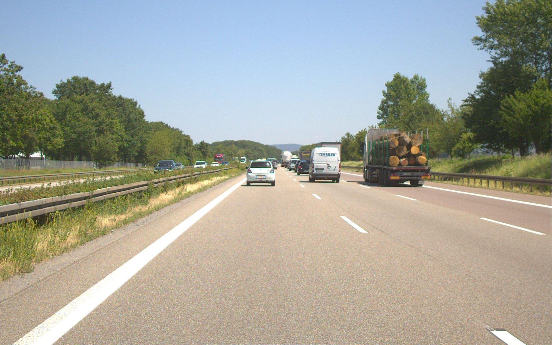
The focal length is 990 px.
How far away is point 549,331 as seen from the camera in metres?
9.02

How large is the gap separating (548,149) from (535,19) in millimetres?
10311

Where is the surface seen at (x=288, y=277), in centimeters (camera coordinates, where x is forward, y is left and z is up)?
(1291, -18, -141)

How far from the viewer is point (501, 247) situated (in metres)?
17.7

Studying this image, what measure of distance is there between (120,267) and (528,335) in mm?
6852

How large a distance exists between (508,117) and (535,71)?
4207 mm

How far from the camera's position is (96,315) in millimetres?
9664

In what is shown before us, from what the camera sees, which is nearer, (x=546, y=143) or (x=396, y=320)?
(x=396, y=320)

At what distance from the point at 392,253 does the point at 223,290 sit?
5.48 metres

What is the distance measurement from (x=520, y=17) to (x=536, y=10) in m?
1.31

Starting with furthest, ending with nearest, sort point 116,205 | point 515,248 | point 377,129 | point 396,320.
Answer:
point 377,129
point 116,205
point 515,248
point 396,320

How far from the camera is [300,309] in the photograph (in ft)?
33.3

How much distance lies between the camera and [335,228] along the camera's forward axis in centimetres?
2200

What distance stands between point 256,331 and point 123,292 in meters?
2.88

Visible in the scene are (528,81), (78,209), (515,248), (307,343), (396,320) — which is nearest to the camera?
(307,343)

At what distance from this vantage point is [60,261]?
15.2m

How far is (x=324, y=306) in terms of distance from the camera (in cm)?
1031

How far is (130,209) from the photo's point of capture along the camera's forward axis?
26219mm

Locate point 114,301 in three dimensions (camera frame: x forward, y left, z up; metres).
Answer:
(10.62, 1.72, -1.42)

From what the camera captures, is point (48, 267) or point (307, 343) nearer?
point (307, 343)

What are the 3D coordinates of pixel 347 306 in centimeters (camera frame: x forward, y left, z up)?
(1028, -76, -143)

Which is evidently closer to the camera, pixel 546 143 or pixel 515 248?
pixel 515 248

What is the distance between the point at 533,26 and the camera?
7726cm
